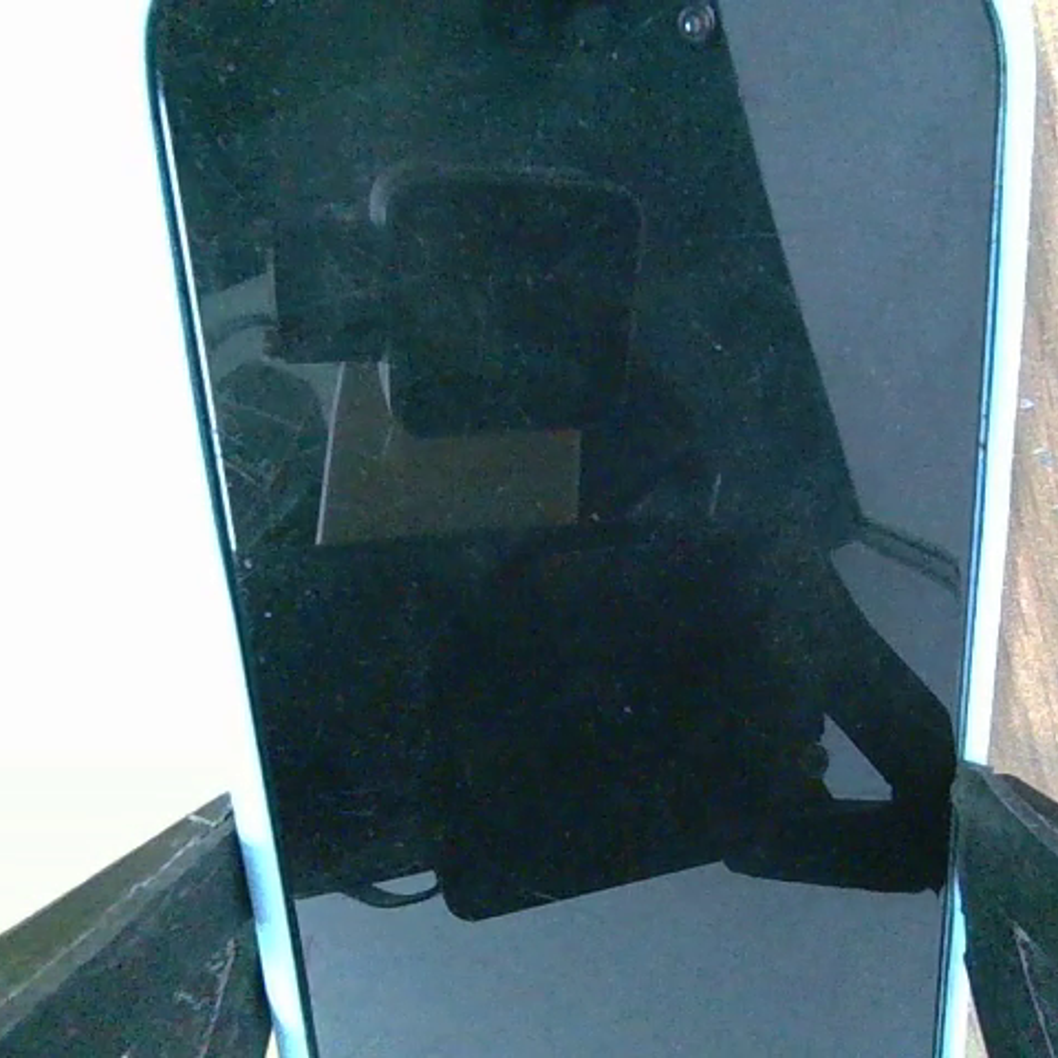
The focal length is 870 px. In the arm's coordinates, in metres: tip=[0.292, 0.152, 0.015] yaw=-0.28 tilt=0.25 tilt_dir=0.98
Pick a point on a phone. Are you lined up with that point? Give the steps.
Phone: pixel (602, 314)
Where the gripper would land: (623, 828)
Offset right in the image ≈ -0.001 m
Offset up in the image ≈ 0.055 m
Image right, in the arm's axes = (cos(yaw), sin(yaw)) = (cos(-0.28), sin(-0.28)) = (0.961, -0.276)
Image up, in the arm's axes = (-sin(yaw), cos(yaw)) = (0.276, 0.961)
Move = offset right × image right + offset up × image up = -0.001 × (0.961, -0.276) + 0.055 × (0.276, 0.961) = (0.014, 0.053) m
Target = tip + move = (0.292, 0.152) + (0.014, 0.053) = (0.306, 0.205) m
Length of the move = √(0.014² + 0.053²) = 0.055 m
Lined up (within 0.02 m)? 0.055 ≥ 0.02, so no
